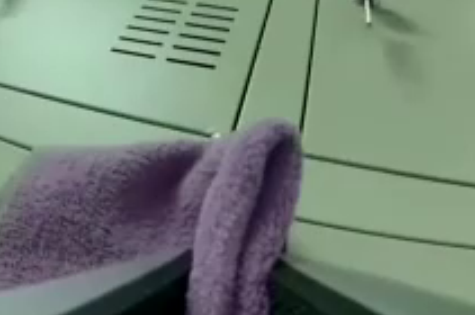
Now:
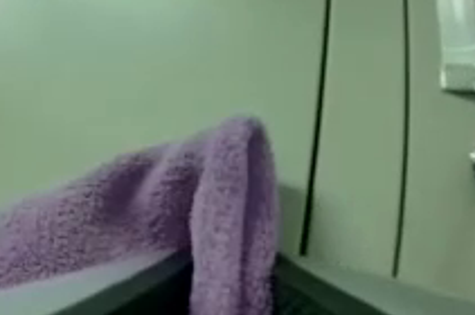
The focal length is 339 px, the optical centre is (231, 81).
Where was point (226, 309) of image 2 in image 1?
moved
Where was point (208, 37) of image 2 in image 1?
out of view
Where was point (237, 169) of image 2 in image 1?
moved
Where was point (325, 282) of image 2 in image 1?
on the gripper
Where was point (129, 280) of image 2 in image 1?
on the gripper
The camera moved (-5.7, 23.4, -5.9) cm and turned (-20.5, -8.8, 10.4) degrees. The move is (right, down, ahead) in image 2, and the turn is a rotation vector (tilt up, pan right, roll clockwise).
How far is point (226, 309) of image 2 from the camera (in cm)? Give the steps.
In image 1: it moved, so can't triangulate
Estimated depth ~ 7.9 cm
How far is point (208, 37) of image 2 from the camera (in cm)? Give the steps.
In image 1: out of view, so can't triangulate
Estimated depth ~ 14.4 cm
